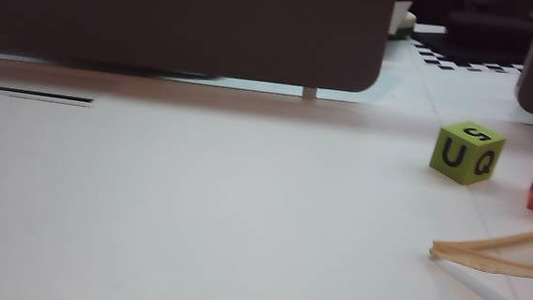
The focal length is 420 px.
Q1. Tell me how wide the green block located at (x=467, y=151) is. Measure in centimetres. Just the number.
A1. 6.9

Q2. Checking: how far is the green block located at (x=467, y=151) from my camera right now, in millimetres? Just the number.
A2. 478

